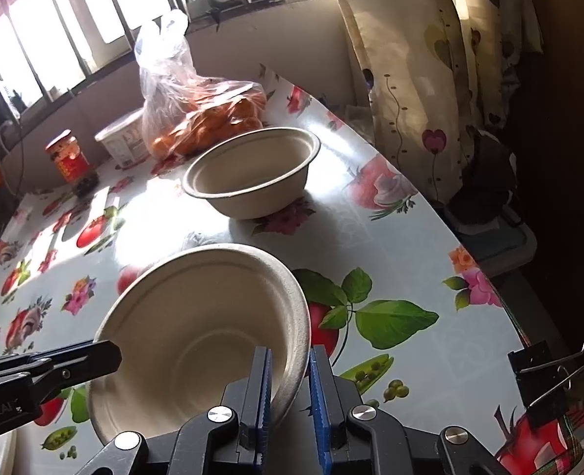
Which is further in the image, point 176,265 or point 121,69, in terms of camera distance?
point 121,69

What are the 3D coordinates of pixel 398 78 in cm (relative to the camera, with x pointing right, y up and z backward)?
(17.1, 26.3, -42.2)

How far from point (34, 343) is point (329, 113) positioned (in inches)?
18.37

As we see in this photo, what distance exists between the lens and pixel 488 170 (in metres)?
0.516

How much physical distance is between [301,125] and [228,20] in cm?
40.2

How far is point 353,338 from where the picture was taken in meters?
0.176

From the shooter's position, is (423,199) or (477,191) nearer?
(423,199)

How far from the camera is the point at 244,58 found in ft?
2.011

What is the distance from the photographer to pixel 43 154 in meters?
0.614

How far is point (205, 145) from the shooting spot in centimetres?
44.4

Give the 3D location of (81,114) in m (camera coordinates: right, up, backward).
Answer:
(-0.537, 0.341, -0.600)

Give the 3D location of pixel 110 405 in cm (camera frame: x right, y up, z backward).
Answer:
(-10.1, -8.9, -12.5)

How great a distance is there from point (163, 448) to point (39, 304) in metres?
0.384

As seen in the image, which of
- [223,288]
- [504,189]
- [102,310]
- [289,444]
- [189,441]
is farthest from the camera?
[504,189]

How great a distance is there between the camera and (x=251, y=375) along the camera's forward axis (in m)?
0.095

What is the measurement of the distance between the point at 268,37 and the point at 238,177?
48.8 centimetres

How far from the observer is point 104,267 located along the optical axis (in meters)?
0.301

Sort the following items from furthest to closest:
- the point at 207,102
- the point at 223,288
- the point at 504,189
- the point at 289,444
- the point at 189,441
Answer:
1. the point at 504,189
2. the point at 207,102
3. the point at 223,288
4. the point at 289,444
5. the point at 189,441

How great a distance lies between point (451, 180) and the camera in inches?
17.76

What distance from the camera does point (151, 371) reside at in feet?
0.532

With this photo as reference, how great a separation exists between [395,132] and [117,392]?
1.666 feet

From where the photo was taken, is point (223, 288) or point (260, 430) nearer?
point (260, 430)

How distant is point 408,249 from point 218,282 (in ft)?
0.455
